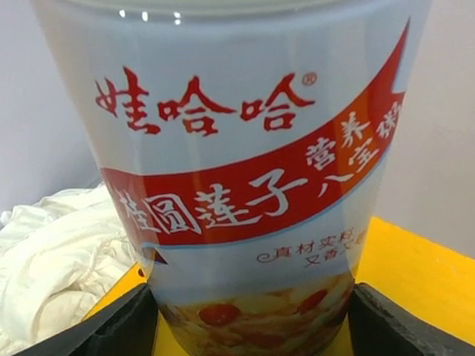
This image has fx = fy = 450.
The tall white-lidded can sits 10.1 cm from the gripper's fingertips.
